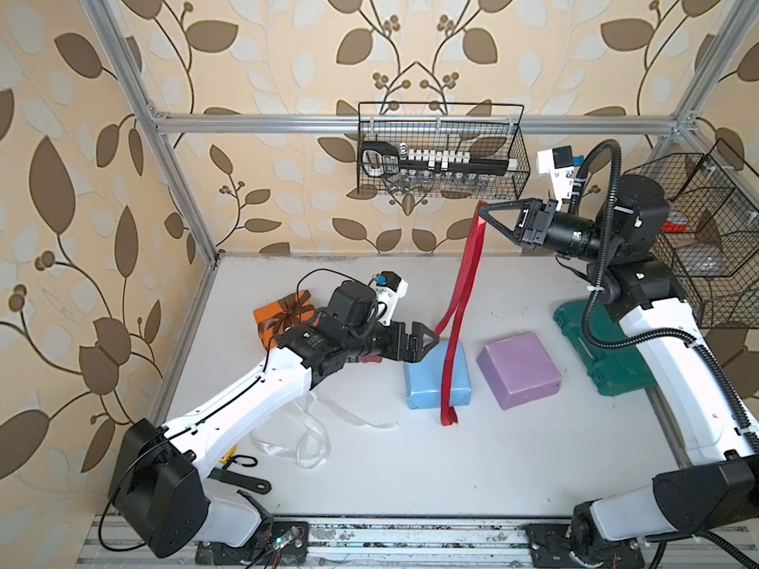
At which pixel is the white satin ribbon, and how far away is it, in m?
(312, 445), 0.870 m
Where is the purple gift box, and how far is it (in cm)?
(518, 369), 90.2 cm
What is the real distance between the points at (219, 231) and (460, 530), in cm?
99.5
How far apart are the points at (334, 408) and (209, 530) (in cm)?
41.2
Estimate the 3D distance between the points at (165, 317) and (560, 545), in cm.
98.7
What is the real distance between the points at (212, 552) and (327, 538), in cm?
20.5
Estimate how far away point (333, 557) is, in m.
0.740
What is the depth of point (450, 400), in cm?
82.9
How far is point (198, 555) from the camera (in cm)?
73.9
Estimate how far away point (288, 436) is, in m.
0.895
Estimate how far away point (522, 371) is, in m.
0.901
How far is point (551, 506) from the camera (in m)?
0.801
